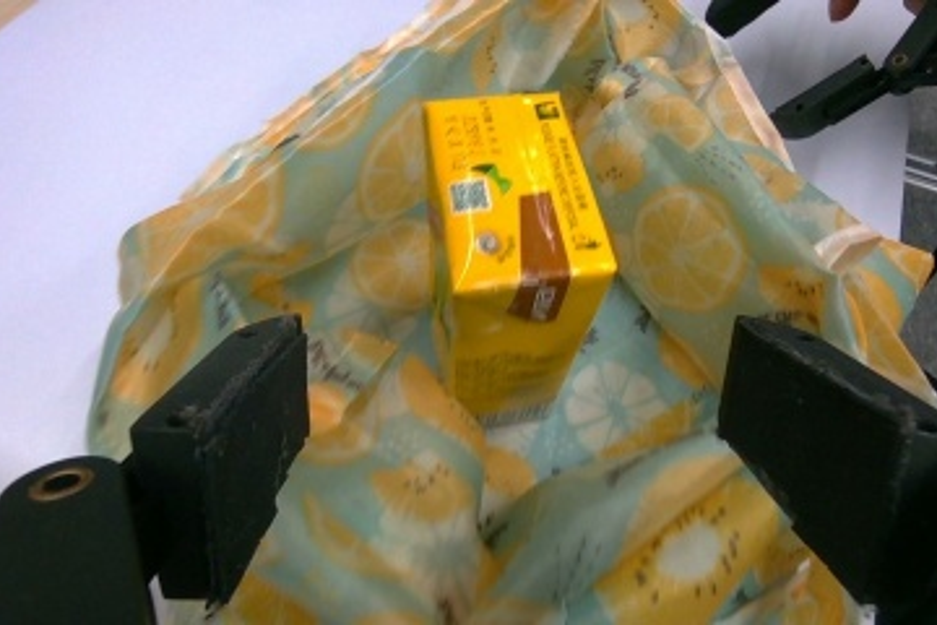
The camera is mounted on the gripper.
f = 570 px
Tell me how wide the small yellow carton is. 3.9 centimetres
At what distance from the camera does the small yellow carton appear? 13.2 centimetres
